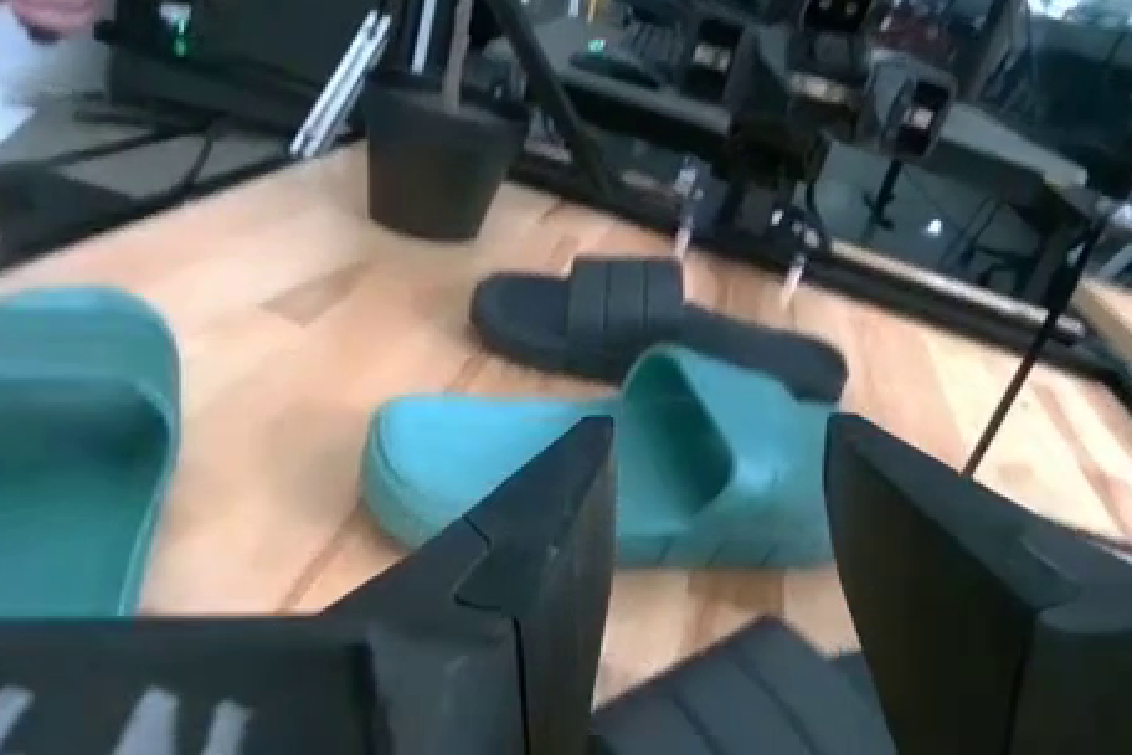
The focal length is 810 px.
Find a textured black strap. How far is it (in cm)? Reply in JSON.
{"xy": [626, 291], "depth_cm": 47.8}
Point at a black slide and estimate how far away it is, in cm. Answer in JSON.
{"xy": [577, 321], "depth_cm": 46.0}
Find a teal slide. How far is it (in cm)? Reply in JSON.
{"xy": [13, 415], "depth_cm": 28.5}
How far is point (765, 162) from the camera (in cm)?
73.3
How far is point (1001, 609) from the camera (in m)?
0.063
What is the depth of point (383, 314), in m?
0.477
